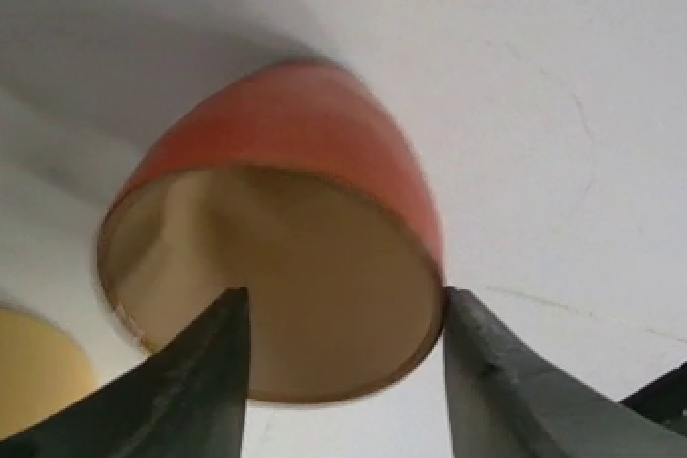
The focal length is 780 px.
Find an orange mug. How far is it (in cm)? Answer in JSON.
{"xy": [282, 191], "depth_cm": 18.4}
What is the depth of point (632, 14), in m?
0.169
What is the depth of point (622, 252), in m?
0.214
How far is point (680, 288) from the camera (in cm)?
22.4
